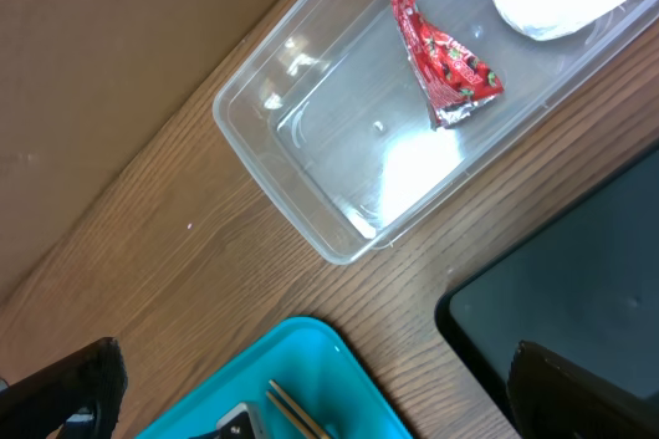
In the camera's view, which way, left or right, should the red wrapper near (460, 83) be pushed to move it away from the gripper?
Answer: right
If this photo were flipped vertically, top to bottom, would the red wrapper near (460, 83) be on the left or right side of the wooden chopstick near (289, 401)?
Answer: right
